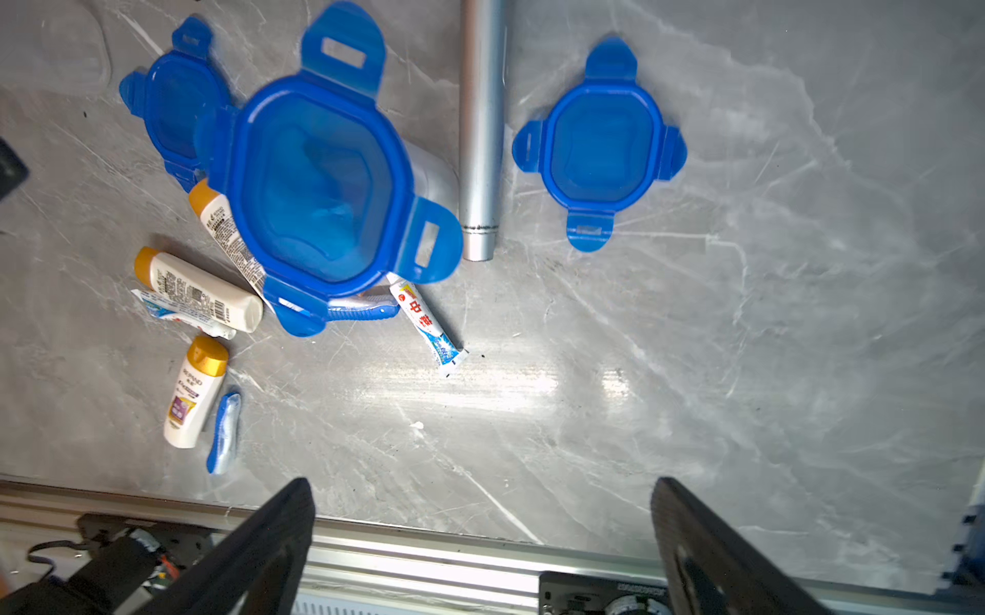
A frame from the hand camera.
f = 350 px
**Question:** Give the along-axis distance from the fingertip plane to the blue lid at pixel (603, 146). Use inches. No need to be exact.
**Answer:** 8 in

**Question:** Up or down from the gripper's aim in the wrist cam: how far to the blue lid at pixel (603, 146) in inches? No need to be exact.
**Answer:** Up 3 in

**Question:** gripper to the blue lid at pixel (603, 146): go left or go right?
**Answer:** Right

